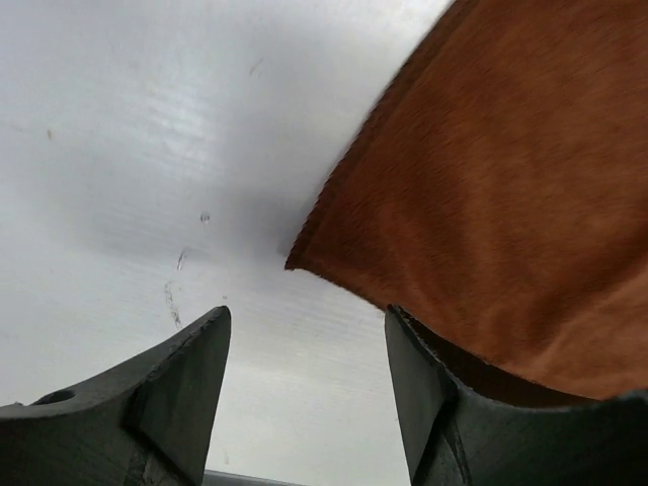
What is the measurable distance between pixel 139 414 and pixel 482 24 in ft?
0.48

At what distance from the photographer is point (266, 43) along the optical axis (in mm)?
130

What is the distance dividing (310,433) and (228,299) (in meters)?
0.10

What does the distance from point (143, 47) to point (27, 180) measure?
7.0cm

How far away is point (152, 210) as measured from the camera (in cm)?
15.6

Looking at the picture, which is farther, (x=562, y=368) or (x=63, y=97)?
(x=562, y=368)

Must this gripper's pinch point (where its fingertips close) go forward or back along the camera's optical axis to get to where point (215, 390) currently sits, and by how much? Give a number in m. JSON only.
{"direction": "back", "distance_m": 0.024}

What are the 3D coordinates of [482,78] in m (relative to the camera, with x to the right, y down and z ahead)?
(0.054, -0.059, 0.139)

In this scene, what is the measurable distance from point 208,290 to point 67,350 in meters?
0.08

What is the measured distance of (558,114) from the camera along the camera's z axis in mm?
146

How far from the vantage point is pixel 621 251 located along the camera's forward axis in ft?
0.58

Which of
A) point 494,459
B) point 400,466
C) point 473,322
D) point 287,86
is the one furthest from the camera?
point 400,466

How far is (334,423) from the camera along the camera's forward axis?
0.23m

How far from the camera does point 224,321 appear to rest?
5.36 inches

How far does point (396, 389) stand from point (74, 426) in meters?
0.10

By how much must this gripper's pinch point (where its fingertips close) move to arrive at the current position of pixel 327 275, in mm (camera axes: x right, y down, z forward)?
(7, -11, 27)

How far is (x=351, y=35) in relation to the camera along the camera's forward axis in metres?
0.13

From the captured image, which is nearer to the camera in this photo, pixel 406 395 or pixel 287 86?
pixel 406 395

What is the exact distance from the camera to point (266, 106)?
0.14m

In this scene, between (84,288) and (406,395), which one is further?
(84,288)

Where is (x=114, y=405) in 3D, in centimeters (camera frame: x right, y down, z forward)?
(-3.7, 2.7, 6.6)

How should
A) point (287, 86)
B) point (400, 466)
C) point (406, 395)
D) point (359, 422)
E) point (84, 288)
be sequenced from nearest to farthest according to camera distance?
point (406, 395)
point (287, 86)
point (84, 288)
point (359, 422)
point (400, 466)

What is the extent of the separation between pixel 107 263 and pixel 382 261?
11.8 cm

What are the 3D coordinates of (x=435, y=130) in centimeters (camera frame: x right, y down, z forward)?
(3.9, -4.3, 14.7)

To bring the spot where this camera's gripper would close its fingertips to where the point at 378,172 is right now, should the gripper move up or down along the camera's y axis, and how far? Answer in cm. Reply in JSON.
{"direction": "up", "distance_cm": 5.3}

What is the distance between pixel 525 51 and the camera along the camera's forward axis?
0.14 m

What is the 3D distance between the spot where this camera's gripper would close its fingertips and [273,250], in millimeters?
34
